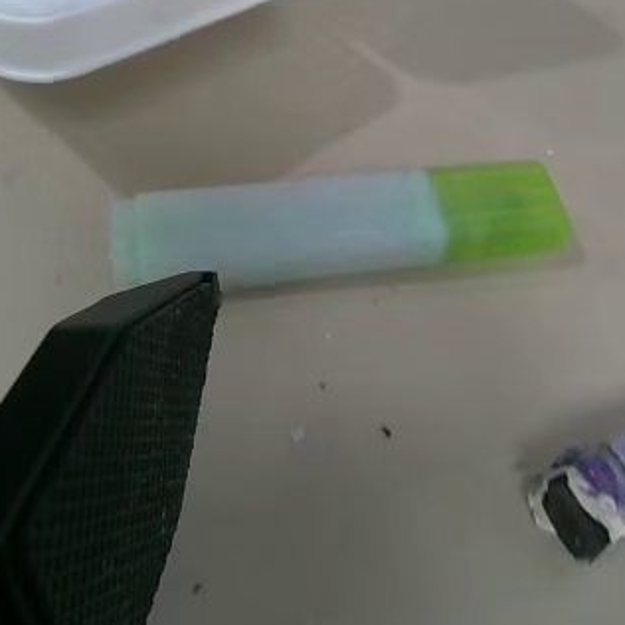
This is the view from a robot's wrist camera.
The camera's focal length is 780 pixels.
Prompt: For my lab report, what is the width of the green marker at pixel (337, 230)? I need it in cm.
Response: 2.5

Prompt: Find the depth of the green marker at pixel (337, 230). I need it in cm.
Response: 18.0

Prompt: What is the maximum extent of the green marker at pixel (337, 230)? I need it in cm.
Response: 10.8

